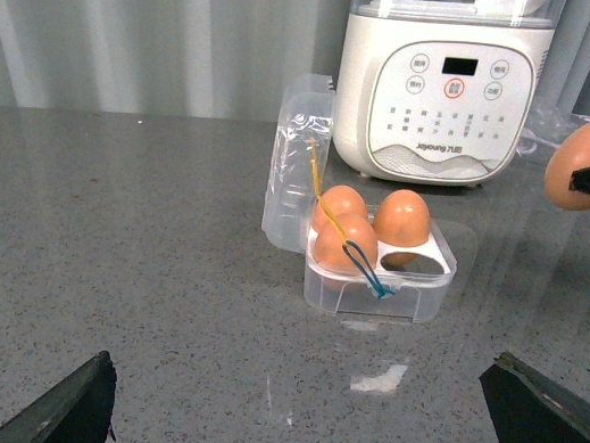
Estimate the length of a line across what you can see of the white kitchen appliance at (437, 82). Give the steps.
True span ≈ 19.3 cm
Opposite edges: (340, 72), (532, 92)
Span in pixels = √((532 − 340)² + (92 − 72)²) = 193 px
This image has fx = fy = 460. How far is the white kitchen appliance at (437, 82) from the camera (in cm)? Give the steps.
Distance from the camera = focal length × true span ÷ span in pixels = 460 × 19.3 ÷ 193 = 46.0 cm
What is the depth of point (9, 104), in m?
0.748
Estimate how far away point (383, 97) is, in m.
0.448
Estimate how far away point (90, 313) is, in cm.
30.3
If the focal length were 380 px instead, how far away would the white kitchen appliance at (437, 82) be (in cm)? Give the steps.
Distance from the camera = focal length × true span ÷ span in pixels = 380 × 19.3 ÷ 193 = 38.0 cm
